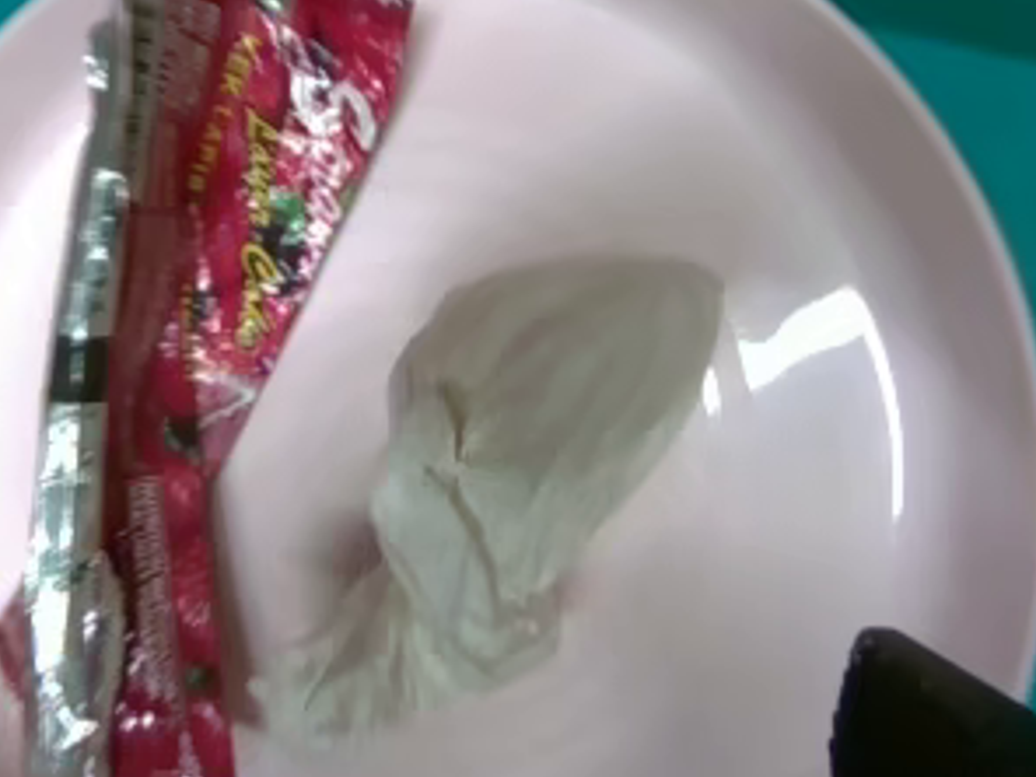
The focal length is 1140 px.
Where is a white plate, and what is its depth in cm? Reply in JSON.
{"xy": [775, 173], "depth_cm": 16.8}
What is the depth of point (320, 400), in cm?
18.7
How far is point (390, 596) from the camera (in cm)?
18.1
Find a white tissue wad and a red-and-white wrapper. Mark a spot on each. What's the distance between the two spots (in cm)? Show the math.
White tissue wad: at (516, 488), depth ≈ 17.8 cm
Red-and-white wrapper: at (173, 348), depth ≈ 18.0 cm
Offset in the image plane ≈ 5.8 cm
Depth offset = 18.0 - 17.8 = 0.2 cm
Straight-line distance = √(offset in the image plane² + depth offset²) = √(5.8² + 0.2²) = 5.8 cm
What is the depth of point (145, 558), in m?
0.17
